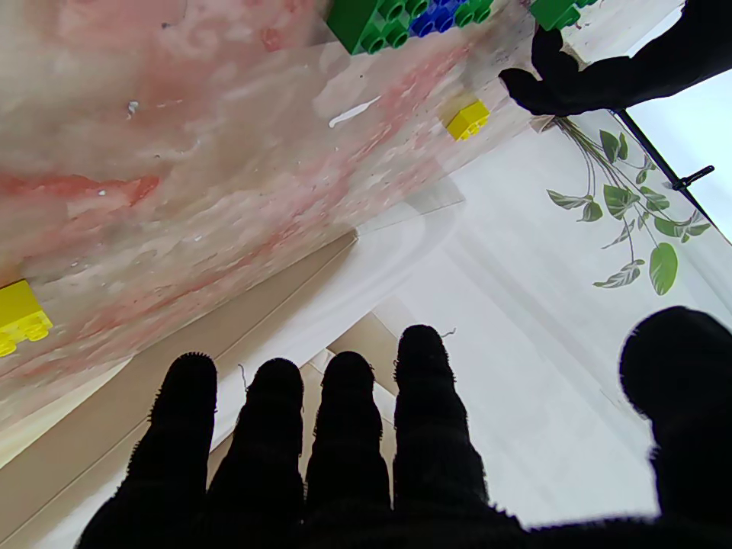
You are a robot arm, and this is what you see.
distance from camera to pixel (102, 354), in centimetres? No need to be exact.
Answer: ~40 cm
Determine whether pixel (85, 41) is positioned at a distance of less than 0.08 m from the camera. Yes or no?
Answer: no
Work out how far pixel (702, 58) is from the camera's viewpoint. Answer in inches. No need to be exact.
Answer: ~10 in
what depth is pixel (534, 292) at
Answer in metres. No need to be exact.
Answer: ~0.75 m
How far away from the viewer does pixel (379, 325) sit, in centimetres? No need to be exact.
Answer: ~62 cm
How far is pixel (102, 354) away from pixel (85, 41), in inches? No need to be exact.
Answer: ~14 in
